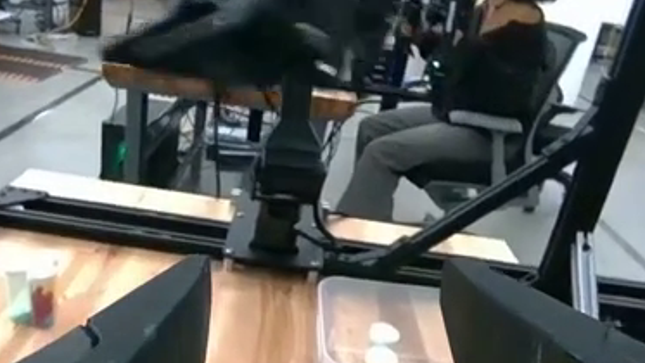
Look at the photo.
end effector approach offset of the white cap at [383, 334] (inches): 12.9
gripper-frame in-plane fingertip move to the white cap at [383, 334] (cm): right: 7.5, down: 23.9
